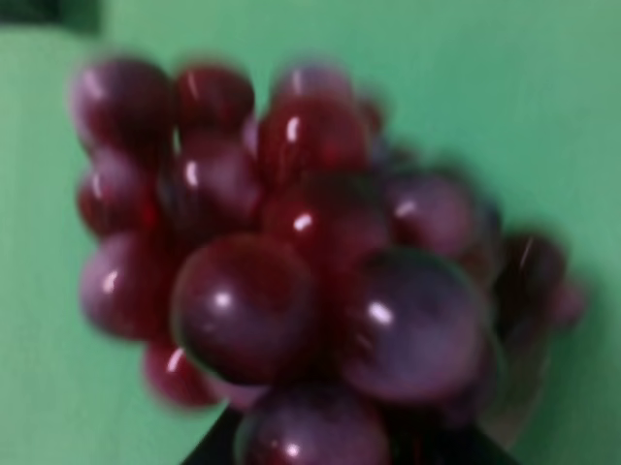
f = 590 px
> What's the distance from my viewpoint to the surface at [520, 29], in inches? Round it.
9
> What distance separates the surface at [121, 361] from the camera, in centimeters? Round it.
22
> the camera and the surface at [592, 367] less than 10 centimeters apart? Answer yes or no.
No.
